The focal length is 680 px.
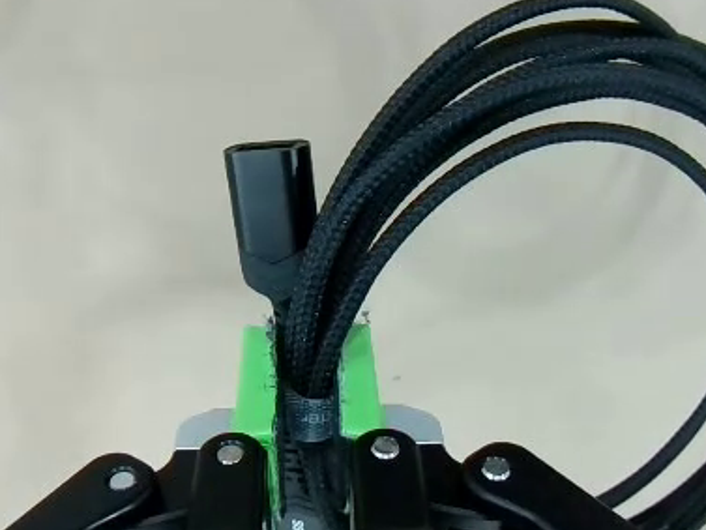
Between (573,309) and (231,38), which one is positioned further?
(573,309)

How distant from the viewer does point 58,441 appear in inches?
11.58

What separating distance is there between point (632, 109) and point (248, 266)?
0.20m

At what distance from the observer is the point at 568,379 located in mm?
304

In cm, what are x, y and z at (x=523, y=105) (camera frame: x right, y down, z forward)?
(3.6, -3.3, 13.8)

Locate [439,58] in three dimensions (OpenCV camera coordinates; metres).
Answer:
(0.019, -0.044, 0.139)

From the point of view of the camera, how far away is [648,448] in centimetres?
31.8

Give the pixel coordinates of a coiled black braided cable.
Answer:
(594, 205)

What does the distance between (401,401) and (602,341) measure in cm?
9.7

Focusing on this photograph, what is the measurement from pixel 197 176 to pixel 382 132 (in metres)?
0.15

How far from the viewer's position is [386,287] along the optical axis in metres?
0.29

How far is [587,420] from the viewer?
12.21 inches

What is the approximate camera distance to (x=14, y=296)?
0.905 feet

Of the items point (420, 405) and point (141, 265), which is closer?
point (141, 265)

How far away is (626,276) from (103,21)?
252 mm

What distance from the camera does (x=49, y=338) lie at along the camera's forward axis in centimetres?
28.2

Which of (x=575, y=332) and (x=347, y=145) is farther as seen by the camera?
(x=575, y=332)

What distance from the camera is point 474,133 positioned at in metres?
0.14
